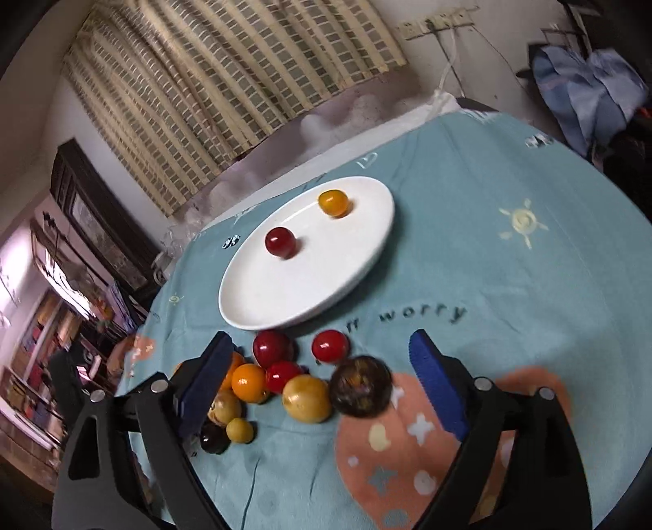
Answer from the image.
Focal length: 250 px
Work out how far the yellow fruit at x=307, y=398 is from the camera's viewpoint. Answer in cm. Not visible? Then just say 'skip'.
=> Around 15.5 centimetres
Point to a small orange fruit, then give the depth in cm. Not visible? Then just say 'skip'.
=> x=333, y=203, 32.8 centimetres
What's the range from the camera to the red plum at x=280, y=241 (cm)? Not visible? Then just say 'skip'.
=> Around 32.2 centimetres
